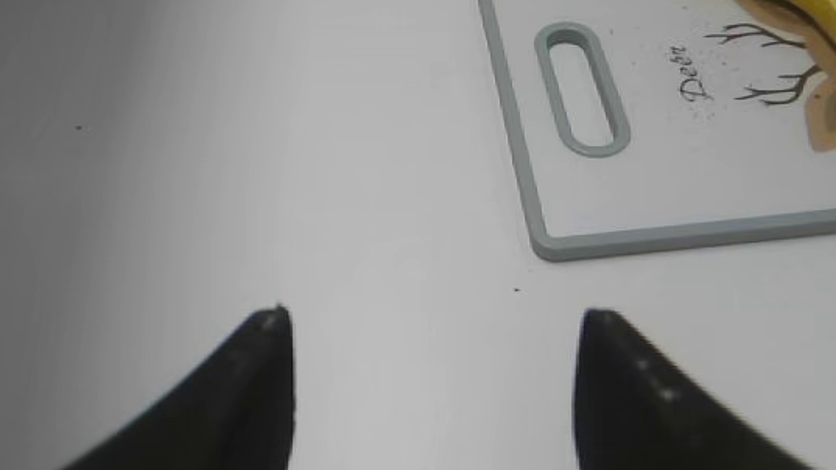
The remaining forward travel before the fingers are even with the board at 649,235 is 24.6cm.
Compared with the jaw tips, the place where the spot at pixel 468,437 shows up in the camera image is lower.
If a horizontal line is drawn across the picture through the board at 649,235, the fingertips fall below it.
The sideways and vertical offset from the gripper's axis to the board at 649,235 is 11.2cm to the right and 9.5cm down.
